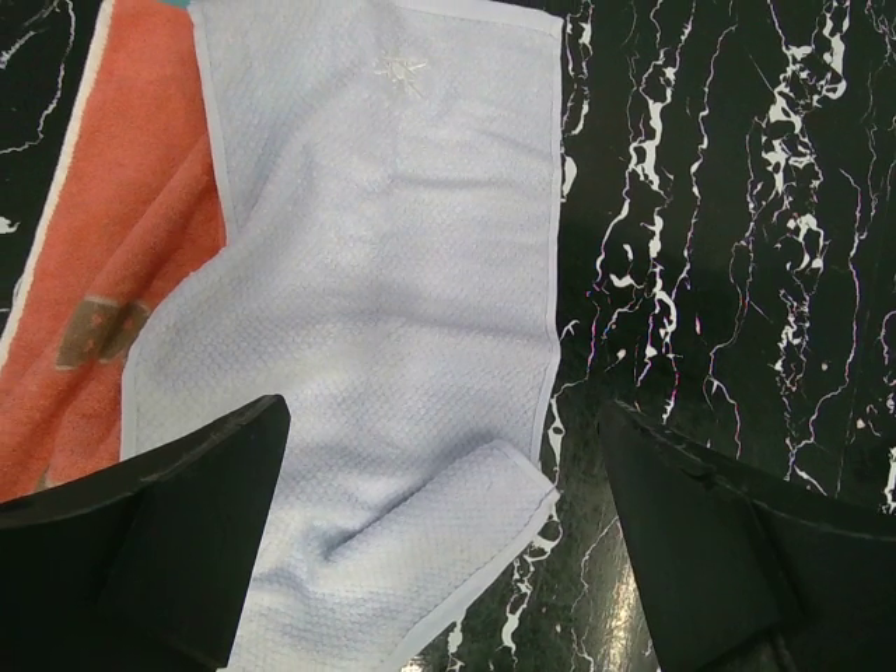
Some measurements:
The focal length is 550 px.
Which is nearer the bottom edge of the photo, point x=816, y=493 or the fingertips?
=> Point x=816, y=493.
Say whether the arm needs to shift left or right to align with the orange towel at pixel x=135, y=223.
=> Left.
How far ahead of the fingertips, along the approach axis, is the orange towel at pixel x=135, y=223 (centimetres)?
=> Roughly 16.4 centimetres.
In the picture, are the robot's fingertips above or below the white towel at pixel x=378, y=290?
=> Below.
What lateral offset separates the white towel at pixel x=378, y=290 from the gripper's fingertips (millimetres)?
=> Left by 42 millimetres.
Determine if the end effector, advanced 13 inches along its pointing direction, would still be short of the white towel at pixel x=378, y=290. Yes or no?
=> No.
